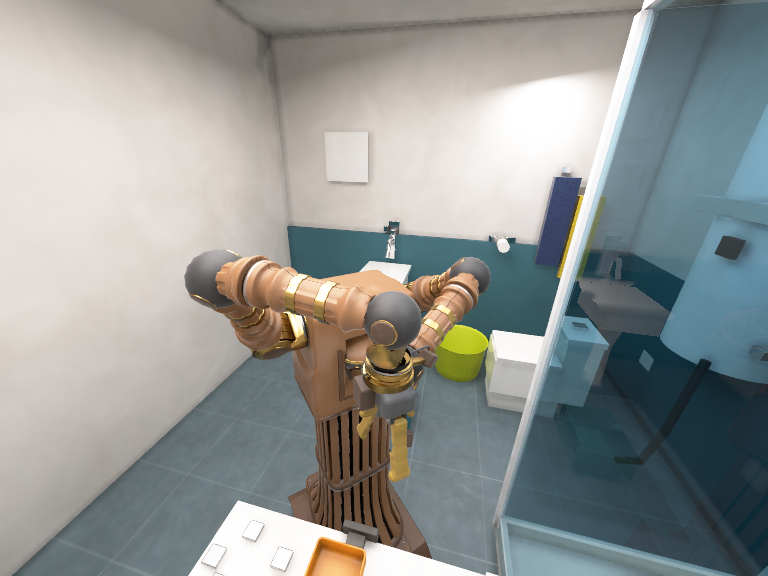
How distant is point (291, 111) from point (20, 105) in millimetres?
1800

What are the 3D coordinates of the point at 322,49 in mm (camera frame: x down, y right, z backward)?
(-1907, -492, -2350)

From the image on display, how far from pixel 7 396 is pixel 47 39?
1419 millimetres

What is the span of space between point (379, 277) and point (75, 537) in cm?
189.9

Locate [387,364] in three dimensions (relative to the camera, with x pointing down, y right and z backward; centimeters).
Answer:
(9.2, 0.4, -35.2)

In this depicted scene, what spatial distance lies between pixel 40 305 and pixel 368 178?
7.147ft

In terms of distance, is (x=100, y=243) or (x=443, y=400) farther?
(x=443, y=400)

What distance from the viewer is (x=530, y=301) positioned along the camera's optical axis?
2.680 meters

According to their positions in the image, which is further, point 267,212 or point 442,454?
point 267,212

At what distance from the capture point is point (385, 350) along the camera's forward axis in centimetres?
34.4

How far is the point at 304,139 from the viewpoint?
265.2 cm

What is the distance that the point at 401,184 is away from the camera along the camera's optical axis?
2.603 metres

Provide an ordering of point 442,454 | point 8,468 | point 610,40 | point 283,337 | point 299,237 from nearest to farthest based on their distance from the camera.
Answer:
point 283,337 → point 8,468 → point 442,454 → point 610,40 → point 299,237

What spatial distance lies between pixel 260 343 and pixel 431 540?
4.521 ft

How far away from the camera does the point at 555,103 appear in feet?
7.003

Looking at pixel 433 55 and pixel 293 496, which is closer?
pixel 293 496

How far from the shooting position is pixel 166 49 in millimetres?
1611

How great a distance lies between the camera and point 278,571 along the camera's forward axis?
0.601 m

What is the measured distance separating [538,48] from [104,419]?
3478 millimetres

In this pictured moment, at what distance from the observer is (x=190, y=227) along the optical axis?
188.5 centimetres

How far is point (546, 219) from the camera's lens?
92.79 inches

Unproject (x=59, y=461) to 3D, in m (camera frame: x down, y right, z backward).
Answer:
(0.798, -1.493, -1.352)

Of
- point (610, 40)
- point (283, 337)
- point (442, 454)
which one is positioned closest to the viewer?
point (283, 337)
